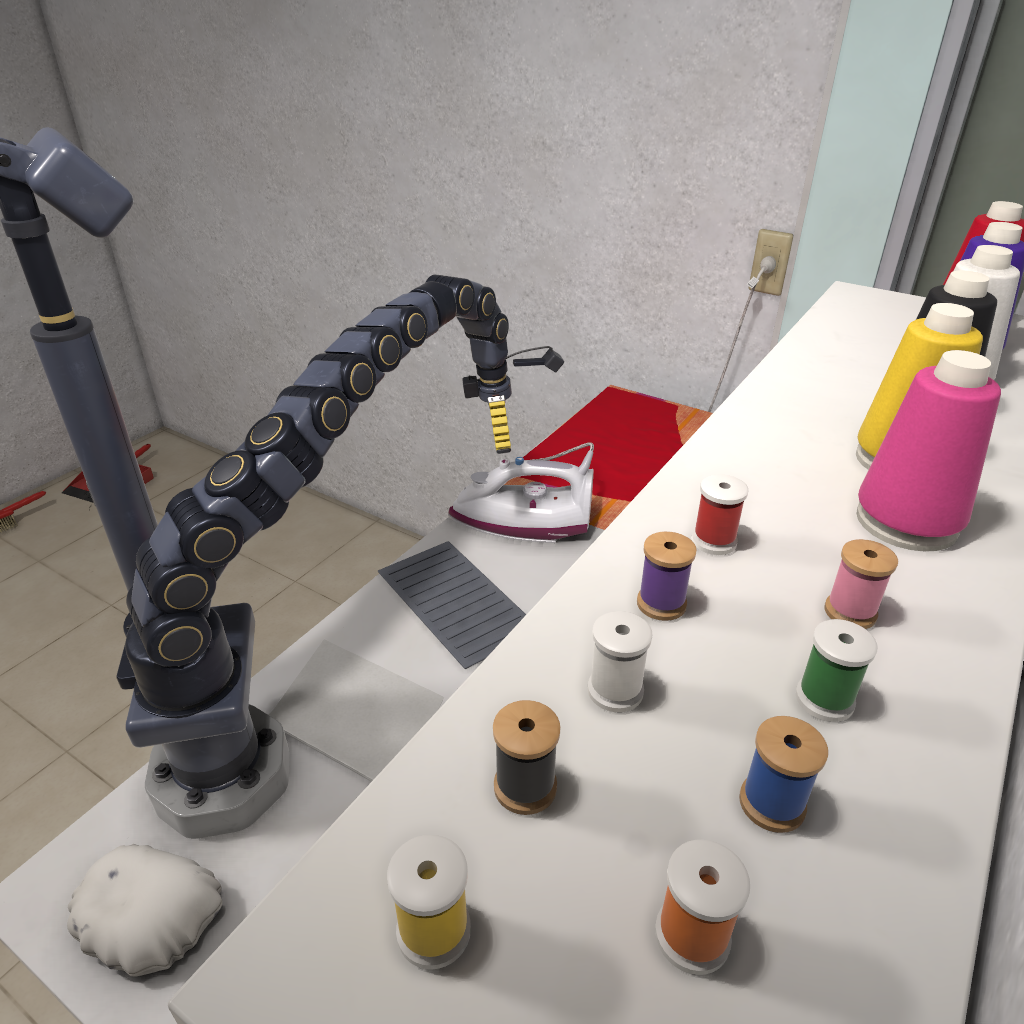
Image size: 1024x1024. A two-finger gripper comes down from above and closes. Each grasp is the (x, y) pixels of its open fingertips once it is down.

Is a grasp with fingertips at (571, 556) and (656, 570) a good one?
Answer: No

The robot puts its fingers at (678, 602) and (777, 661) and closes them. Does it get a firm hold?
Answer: No

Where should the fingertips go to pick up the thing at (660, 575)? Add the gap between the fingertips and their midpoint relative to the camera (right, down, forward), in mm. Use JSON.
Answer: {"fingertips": [[619, 581], [709, 596]], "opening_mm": 50, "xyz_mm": [85, 43, 436]}

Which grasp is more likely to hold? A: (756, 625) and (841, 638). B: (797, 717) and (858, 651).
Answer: B

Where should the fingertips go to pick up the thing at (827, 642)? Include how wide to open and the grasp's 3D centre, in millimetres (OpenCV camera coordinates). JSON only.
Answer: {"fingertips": [[778, 664], [884, 704]], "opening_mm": 50, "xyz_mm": [155, 84, 380]}

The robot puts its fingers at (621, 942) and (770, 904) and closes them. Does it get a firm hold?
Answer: Yes

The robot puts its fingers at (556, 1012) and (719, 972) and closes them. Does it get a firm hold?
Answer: No

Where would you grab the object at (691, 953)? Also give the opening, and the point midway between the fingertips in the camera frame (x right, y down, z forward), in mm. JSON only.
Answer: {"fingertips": [[631, 891], [764, 949]], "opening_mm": 50, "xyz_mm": [68, 150, 287]}

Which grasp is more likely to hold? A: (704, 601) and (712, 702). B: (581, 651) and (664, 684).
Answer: B

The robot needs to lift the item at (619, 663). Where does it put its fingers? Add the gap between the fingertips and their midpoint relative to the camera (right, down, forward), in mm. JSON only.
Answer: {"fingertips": [[567, 668], [666, 683]], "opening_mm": 49, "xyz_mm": [52, 81, 384]}

